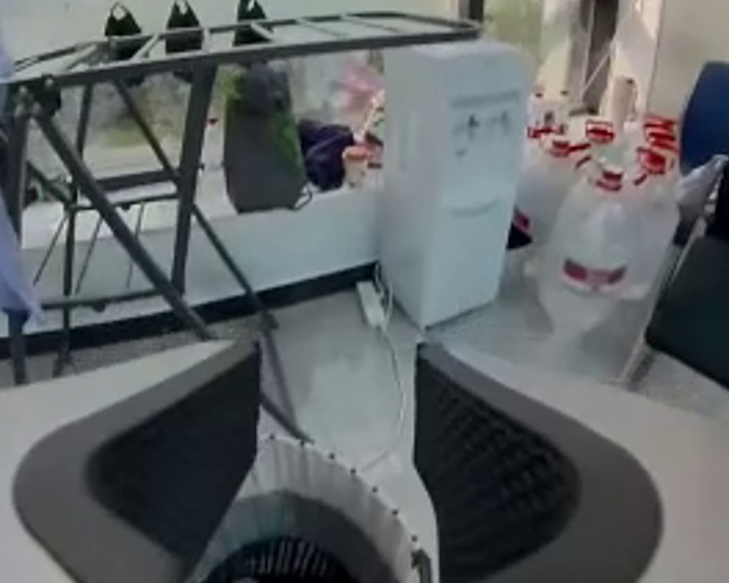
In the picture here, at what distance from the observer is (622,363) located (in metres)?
1.21

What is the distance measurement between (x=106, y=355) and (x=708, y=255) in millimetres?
1642

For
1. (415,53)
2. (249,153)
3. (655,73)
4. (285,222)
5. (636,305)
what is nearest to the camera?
(415,53)

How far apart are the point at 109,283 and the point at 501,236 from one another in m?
1.15

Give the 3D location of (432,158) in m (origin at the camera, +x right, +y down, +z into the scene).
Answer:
(0.169, -0.315, 0.979)

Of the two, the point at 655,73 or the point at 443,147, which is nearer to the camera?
the point at 443,147

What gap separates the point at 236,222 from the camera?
1145mm

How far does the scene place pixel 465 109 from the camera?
903mm

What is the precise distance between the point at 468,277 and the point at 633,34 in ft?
4.95

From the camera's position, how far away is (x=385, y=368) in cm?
123.6

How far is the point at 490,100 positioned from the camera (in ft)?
3.01

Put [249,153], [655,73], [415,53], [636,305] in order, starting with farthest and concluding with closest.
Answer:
[655,73]
[636,305]
[249,153]
[415,53]

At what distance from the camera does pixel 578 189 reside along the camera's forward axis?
115.4 centimetres

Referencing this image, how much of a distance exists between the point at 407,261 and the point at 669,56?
154.8 cm

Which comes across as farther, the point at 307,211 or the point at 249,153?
the point at 307,211

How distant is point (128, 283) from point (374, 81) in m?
1.16

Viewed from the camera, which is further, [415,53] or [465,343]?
[465,343]

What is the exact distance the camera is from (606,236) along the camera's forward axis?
1.10 m

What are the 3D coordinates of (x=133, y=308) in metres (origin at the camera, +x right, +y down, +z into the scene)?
(-0.681, 0.082, 1.188)

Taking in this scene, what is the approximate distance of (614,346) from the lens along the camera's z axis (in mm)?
1257

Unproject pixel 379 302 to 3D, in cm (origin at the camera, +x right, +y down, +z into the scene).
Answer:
(4.9, 3.7, 140.0)

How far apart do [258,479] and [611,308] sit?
45.36 inches

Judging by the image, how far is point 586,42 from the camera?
5.794 feet
